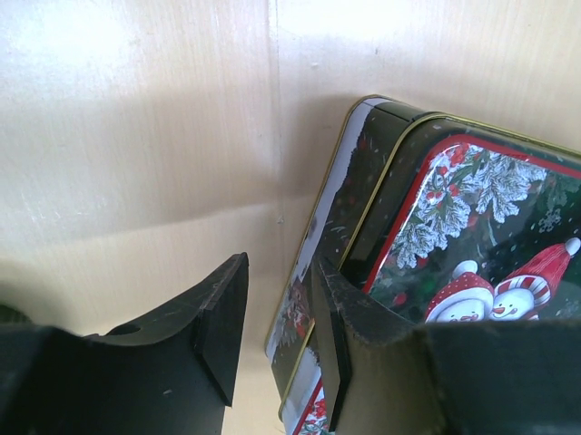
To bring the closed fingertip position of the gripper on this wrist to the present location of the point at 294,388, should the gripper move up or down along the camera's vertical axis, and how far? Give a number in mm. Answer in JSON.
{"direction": "down", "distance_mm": 67}

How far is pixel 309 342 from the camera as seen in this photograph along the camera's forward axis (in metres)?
0.167

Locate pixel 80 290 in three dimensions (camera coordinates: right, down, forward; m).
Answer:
(-0.100, 0.032, 0.166)

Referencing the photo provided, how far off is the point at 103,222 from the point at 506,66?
0.203 meters

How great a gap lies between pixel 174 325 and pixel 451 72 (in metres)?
0.163

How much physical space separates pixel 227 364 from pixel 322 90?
115 millimetres

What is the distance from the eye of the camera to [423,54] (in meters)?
0.157

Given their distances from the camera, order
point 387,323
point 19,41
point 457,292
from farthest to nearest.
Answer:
point 457,292 → point 19,41 → point 387,323

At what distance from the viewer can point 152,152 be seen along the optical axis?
5.71 inches

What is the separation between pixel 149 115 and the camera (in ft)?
0.452

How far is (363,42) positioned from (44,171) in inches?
5.45

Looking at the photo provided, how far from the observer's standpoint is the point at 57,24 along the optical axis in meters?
0.116

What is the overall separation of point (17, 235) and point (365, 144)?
0.489 ft

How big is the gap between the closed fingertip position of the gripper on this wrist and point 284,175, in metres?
0.042

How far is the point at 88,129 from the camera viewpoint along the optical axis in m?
0.134

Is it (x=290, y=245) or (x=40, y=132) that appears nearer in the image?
(x=40, y=132)

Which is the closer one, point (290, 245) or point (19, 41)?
point (19, 41)

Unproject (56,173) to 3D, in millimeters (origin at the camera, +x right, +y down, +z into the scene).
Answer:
(-93, -19, 139)

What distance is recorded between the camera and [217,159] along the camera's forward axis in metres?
0.154

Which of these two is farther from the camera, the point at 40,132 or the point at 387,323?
the point at 40,132

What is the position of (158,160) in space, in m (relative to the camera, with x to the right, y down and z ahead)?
(-0.056, -0.026, 0.148)

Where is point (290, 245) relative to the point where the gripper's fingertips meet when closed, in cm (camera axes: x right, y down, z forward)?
(0.4, -0.4, 3.9)

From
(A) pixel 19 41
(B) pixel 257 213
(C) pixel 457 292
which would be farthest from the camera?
(B) pixel 257 213

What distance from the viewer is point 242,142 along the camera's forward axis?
6.06 inches

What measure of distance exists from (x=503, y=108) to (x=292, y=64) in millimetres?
117

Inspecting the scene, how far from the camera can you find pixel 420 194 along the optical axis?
0.407 ft

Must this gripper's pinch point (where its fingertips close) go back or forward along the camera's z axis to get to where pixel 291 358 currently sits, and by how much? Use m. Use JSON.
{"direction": "forward", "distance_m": 0.033}
